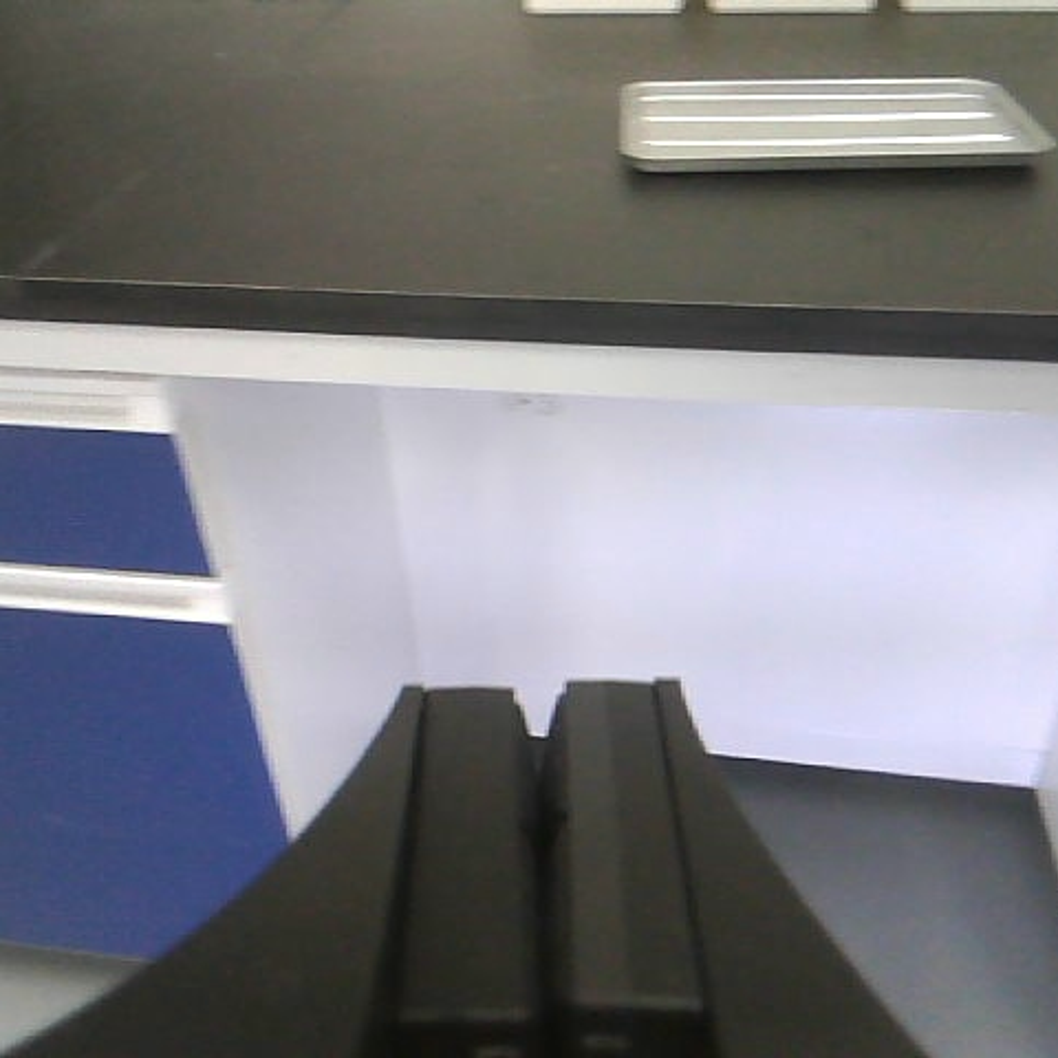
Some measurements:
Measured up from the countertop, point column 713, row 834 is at 15.7 cm.
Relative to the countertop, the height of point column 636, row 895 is 16.0 cm.
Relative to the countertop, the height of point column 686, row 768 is 15.3 cm.
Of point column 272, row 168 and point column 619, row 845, point column 272, row 168 is lower.
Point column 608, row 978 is 16.3 cm above the countertop.
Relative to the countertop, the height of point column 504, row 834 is 15.4 cm.
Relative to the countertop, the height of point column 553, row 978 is 16.0 cm.
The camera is 23.7 cm above the countertop.
